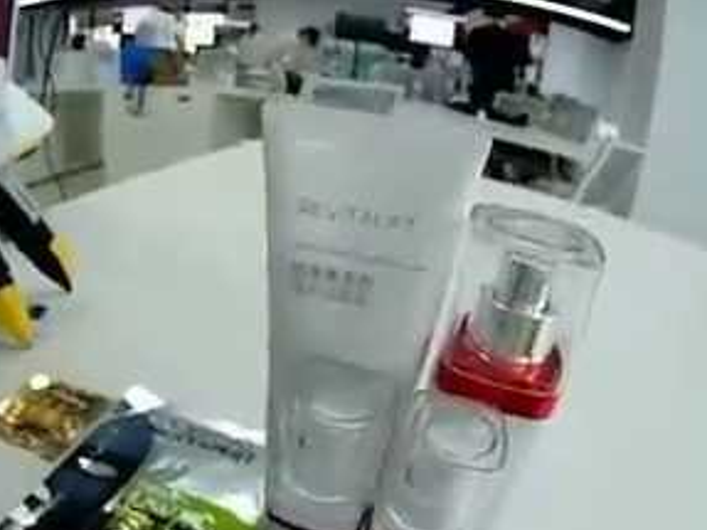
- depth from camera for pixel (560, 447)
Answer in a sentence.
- In this image, the depth of pixel (560, 447) is roughly 312 mm.
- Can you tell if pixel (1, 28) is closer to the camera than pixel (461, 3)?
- yes
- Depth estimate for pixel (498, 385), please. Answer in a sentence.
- From where the picture was taken, pixel (498, 385) is about 136 mm away.
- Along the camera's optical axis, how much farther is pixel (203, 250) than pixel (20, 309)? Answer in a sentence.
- The range offset of pixel (203, 250) beyond pixel (20, 309) is 209 mm.
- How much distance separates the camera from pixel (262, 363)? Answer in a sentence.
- From the look of it, pixel (262, 363) is 352 mm from the camera.
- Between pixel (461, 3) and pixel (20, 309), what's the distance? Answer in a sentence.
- The distance of pixel (461, 3) from pixel (20, 309) is about 5419 mm.
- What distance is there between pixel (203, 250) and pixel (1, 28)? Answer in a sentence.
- distance from pixel (203, 250) to pixel (1, 28) is roughly 394 mm
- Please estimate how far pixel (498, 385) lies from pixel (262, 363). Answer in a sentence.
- A straight line from pixel (498, 385) to pixel (262, 363) would be 242 mm long.
